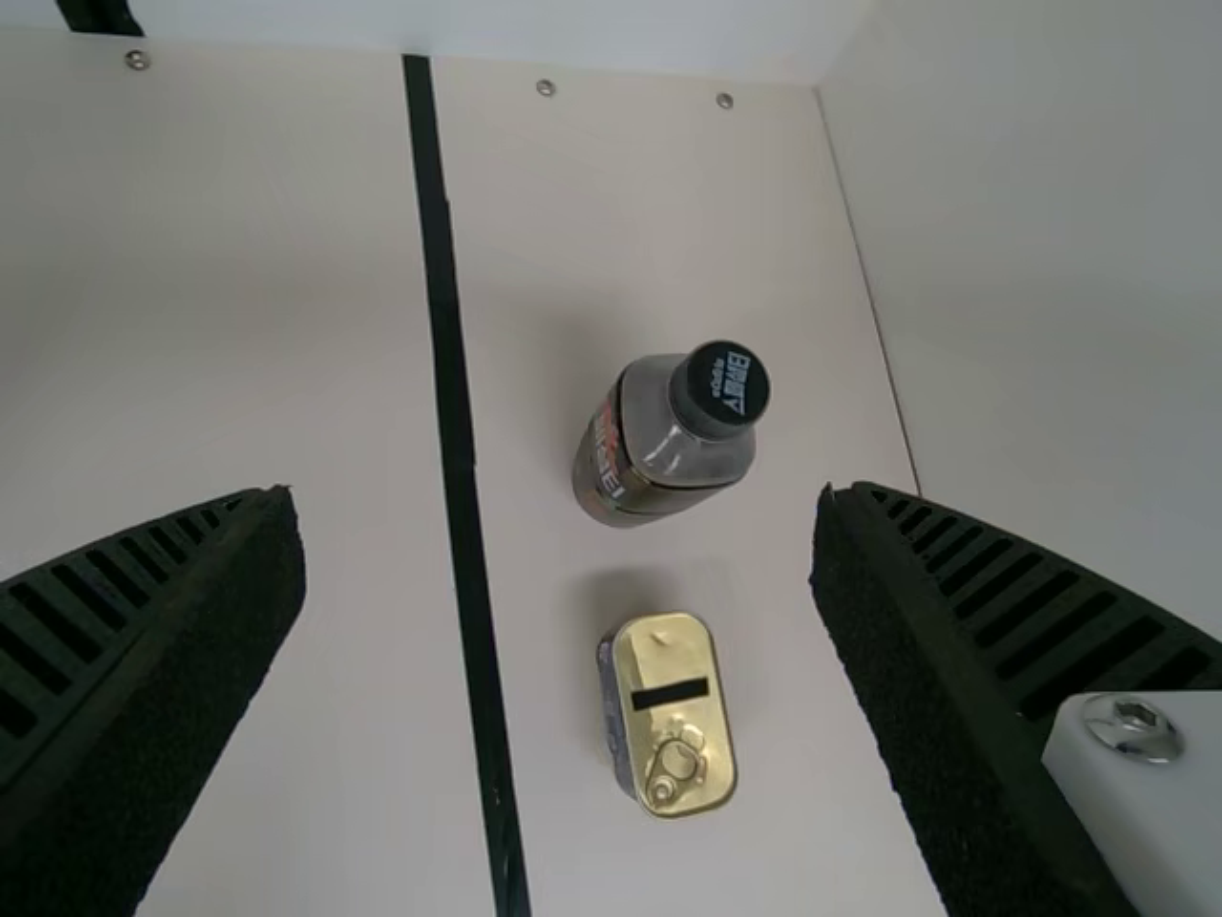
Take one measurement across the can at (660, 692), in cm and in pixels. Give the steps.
Actual size ≈ 9.8 cm
Edge pixels: (646, 618), (683, 815)
Size in the image = √((683 - 646)² + (815 - 618)²) = 200 px
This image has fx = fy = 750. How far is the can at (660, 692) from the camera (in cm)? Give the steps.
Depth = focal length · actual size / size in the image = 750 · 9.8 / 200 = 36.8 cm
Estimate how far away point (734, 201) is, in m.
0.549
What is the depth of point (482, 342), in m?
0.465
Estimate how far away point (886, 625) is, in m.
0.088
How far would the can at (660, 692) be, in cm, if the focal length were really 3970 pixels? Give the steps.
Depth = focal length · actual size / size in the image = 3970 · 9.8 / 200 = 194.5 cm
